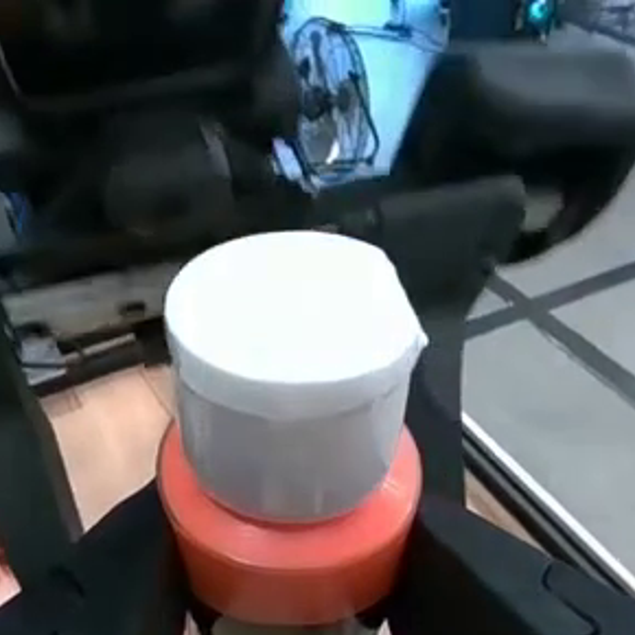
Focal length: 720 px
Question: In the real world, how wide is the white cap located at (298, 338)?
Answer: 2.4 cm

